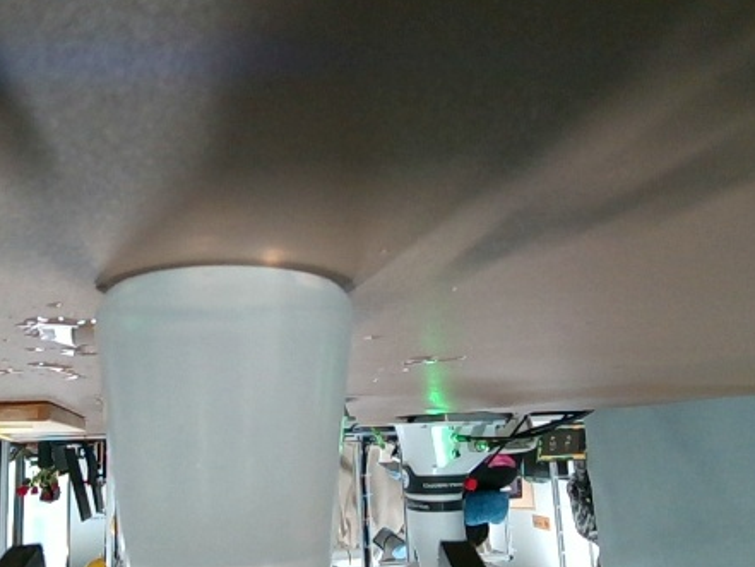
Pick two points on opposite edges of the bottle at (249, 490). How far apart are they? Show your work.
Physical span ~ 5.7 cm
Opposite edges: (113, 490), (332, 490)
Apparent span = 332 - 113 = 219 px
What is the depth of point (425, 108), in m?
0.085
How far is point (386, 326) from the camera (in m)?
0.253
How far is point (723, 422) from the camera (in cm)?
157.1
